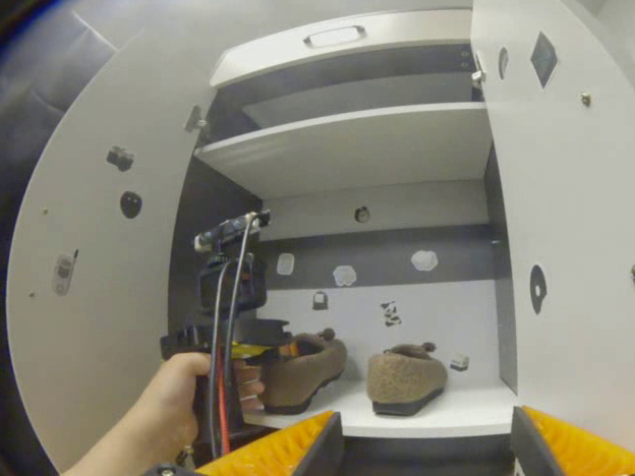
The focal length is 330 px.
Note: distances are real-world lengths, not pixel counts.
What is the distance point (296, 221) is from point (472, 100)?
46.4 centimetres

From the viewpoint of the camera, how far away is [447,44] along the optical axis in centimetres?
42.8

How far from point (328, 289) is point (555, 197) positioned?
0.521 m

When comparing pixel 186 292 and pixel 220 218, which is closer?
pixel 186 292

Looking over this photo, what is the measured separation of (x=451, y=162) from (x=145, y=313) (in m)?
0.562

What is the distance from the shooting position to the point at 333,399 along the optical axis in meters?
0.444

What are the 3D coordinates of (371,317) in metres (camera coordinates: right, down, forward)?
(0.099, 0.171, 0.592)

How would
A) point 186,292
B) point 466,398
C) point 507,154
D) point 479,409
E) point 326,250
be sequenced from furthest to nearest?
1. point 326,250
2. point 186,292
3. point 466,398
4. point 479,409
5. point 507,154

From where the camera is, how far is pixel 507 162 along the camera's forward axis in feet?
0.915

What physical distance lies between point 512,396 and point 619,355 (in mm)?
358

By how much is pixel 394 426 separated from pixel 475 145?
48.2 cm

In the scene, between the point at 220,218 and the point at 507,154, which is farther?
the point at 220,218

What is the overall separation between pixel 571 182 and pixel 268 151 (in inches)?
19.20

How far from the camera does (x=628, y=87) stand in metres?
0.067

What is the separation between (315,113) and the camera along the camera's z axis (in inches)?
26.55

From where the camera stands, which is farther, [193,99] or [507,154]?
[193,99]

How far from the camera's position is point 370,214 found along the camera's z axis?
655 mm

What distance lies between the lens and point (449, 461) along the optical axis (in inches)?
16.36

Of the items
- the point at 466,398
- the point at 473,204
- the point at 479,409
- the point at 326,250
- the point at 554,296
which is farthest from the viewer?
the point at 326,250

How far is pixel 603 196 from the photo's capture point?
3.95 inches

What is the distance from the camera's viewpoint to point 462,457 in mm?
415

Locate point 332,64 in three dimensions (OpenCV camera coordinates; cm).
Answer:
(-0.2, -35.5, 51.9)

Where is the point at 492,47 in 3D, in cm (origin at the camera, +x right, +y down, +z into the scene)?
(16.9, -26.0, 27.7)
